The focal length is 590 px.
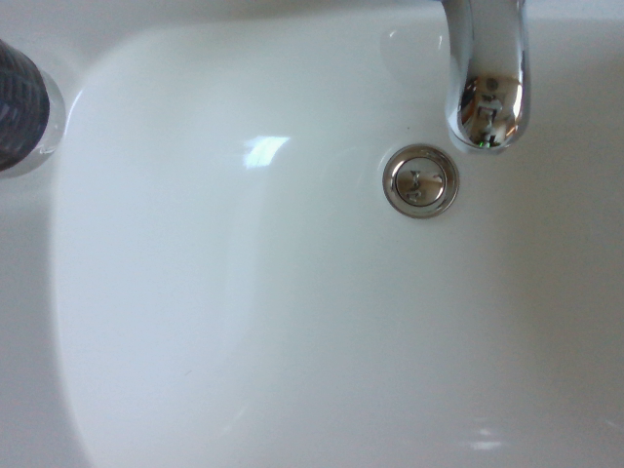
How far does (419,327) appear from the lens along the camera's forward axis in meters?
0.365

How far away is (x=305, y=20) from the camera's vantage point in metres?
0.318

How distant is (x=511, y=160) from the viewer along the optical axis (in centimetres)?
36.8

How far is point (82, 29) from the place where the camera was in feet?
0.994

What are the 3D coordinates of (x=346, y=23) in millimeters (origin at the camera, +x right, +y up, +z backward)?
(18, 111, -322)

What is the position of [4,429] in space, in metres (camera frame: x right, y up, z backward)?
(-0.166, -0.108, -0.320)

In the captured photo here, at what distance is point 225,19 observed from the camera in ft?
1.008

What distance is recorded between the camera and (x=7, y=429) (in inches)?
12.61

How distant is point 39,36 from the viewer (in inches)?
11.87

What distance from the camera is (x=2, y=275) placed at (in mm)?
317

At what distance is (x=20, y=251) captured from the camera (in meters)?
0.319

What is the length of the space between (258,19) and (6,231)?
0.573ft

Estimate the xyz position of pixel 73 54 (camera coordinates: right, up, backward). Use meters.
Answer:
(-0.123, 0.090, -0.307)
